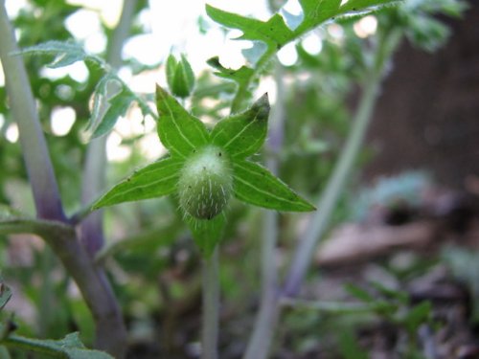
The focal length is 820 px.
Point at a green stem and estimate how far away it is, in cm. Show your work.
Location: (341, 167)
Endpoints: (289, 295), (397, 31)
Size in pixels = sqrt((397 - 289)^2 + (295 - 31)^2) = 285 px
Actual size ≈ 3.9 cm
Distance = focal length * actual size / size in pixels = 820 * 3.9 / 285 = 11.2 cm
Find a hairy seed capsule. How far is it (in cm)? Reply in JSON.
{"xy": [205, 184], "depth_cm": 7.1}
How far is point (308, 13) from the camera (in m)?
0.077
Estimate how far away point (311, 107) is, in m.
0.141
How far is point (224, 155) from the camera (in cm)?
7.4
